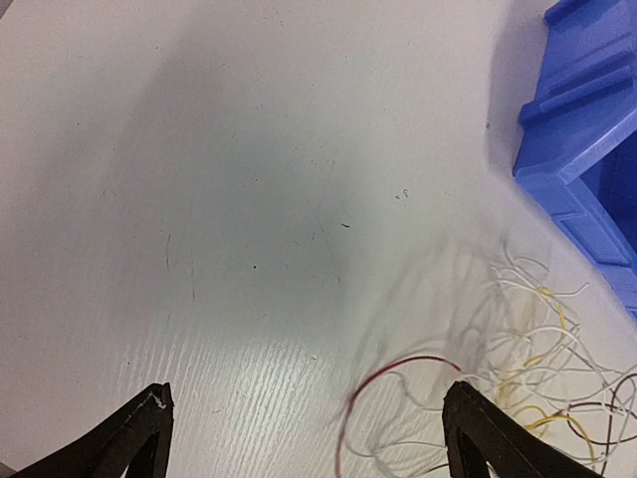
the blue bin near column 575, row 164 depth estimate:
136 mm
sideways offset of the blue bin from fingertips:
139 mm right
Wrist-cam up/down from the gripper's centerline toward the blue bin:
up
